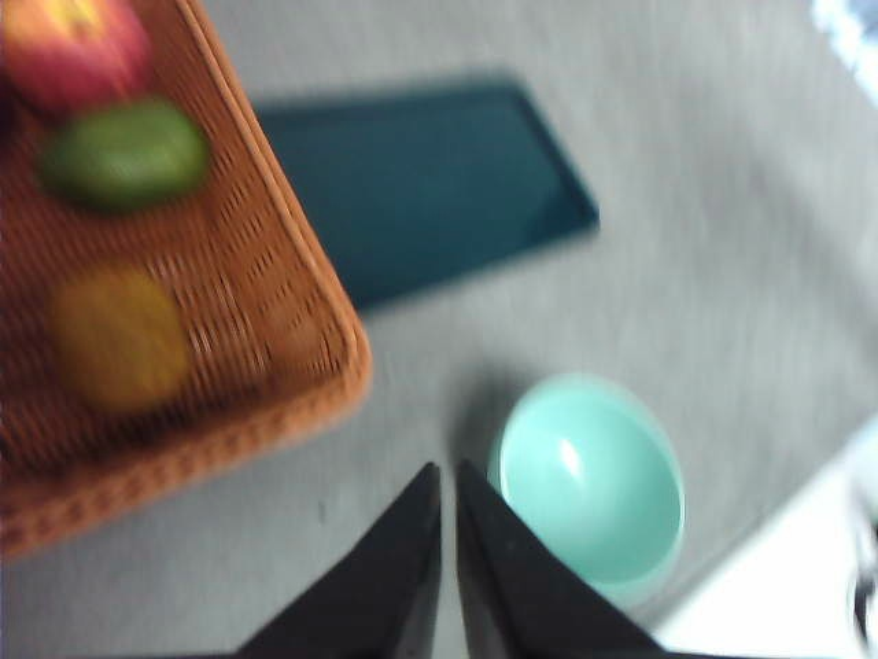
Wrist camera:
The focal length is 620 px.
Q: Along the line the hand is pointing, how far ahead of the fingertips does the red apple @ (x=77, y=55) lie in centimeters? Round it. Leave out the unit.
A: 23
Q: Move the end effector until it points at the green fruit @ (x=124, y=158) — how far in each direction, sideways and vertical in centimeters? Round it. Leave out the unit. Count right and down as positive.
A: [-16, -4]
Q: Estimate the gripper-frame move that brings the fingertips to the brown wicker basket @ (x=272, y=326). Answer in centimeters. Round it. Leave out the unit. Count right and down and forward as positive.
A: [-10, 5, 22]
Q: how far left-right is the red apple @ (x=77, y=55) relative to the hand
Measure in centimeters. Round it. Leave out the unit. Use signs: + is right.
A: -18
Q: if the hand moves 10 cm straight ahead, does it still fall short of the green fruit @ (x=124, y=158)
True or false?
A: True.
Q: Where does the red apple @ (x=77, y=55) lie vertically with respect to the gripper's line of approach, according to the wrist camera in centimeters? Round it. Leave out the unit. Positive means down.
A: -9
